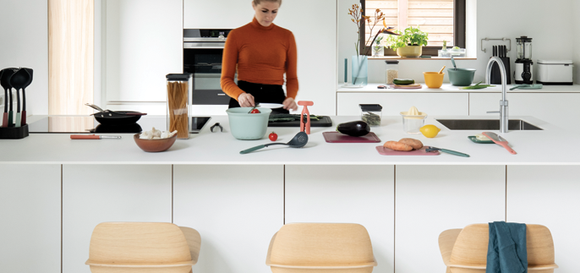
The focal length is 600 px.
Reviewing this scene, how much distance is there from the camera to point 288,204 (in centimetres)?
229

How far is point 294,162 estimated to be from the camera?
80.0 inches

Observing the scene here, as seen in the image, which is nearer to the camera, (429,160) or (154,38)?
(429,160)

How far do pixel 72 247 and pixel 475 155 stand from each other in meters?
1.54

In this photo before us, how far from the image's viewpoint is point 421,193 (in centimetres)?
229

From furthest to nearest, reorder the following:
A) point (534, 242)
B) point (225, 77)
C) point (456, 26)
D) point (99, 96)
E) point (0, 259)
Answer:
point (456, 26)
point (99, 96)
point (225, 77)
point (0, 259)
point (534, 242)

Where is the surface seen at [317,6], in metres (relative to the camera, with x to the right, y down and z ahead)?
(0.20, -0.95, 4.33)

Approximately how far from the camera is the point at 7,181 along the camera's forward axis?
2.23 m

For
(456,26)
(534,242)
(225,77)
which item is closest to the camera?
(534,242)

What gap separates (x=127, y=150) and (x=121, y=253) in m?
0.52

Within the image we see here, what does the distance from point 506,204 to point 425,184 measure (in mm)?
315

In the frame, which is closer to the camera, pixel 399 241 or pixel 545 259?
pixel 545 259

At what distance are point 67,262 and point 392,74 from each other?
3.31m

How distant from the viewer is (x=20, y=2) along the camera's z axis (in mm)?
2955

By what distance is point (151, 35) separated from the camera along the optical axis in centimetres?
442

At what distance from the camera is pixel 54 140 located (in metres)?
2.43

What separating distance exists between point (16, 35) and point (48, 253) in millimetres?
1237

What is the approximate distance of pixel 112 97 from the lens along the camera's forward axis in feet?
14.7

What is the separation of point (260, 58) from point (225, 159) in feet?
4.44

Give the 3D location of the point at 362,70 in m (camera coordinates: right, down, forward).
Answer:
(0.58, -0.53, 4.80)

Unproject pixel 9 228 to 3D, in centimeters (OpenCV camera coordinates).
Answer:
(-106, 35, 224)

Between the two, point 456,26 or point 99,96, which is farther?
point 456,26

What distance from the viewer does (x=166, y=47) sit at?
443 cm
